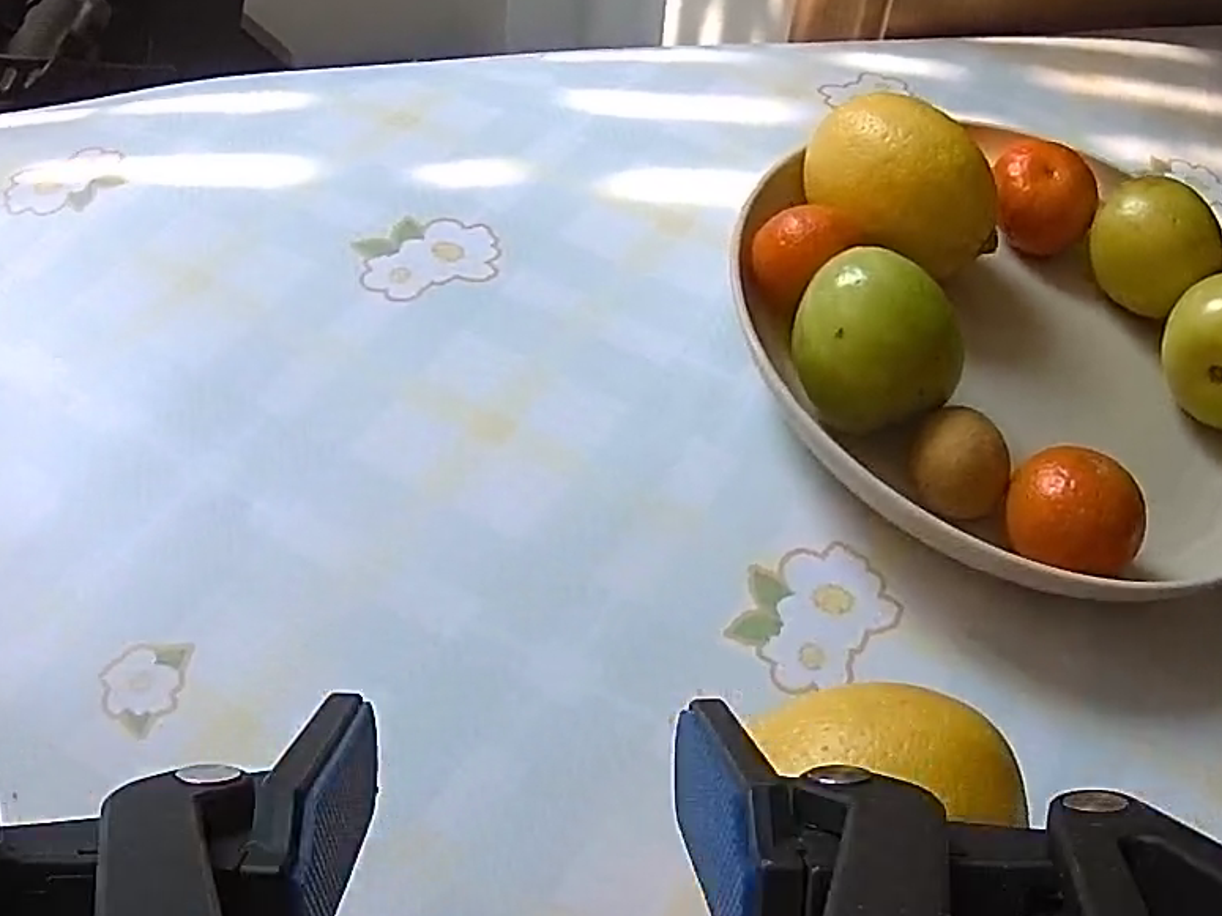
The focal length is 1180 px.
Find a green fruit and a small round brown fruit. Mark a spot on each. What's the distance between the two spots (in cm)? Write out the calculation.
Green fruit: at (877, 335), depth ≈ 28.7 cm
Small round brown fruit: at (956, 454), depth ≈ 28.3 cm
Offset in the image plane ≈ 3.6 cm
Depth offset = 28.7 − 28.3 = 0.4 cm
Total distance = √(offset in the image plane² + depth offset²) = √(3.6² + 0.4²) = 3.6 cm
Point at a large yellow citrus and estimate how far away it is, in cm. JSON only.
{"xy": [931, 740], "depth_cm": 20.4}
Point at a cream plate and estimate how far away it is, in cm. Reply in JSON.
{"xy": [1061, 363], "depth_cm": 34.0}
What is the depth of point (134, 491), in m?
0.298
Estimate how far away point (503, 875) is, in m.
0.237
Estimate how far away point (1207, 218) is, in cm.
33.0
